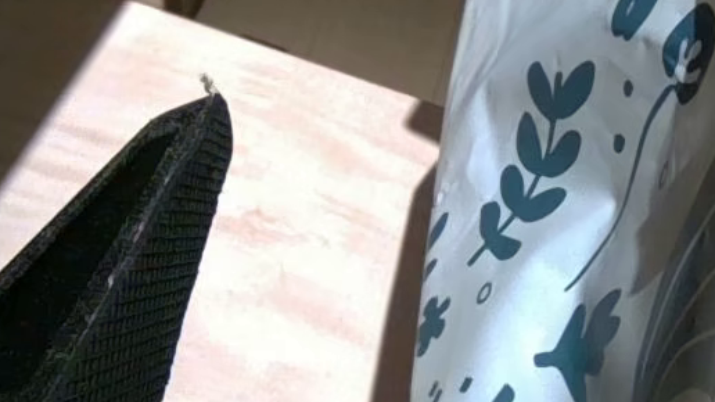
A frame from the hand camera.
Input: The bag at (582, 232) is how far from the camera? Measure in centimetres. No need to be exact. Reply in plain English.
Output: In this image, the depth of the bag at (582, 232) is roughly 16 cm.
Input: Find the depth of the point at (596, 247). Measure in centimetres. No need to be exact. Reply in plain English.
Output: The estimated depth of the point at (596, 247) from the camera is 15 cm.
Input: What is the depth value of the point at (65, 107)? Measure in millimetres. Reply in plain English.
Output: In this image, the depth of the point at (65, 107) is roughly 384 mm.
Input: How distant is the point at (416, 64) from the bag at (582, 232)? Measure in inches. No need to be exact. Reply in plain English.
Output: A straight line from the bag at (582, 232) to the point at (416, 64) would be 48 in long.
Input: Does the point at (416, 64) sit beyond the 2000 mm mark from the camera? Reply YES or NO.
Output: NO
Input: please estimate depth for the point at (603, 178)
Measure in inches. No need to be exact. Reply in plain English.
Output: From the lens, the point at (603, 178) is about 6 in away.
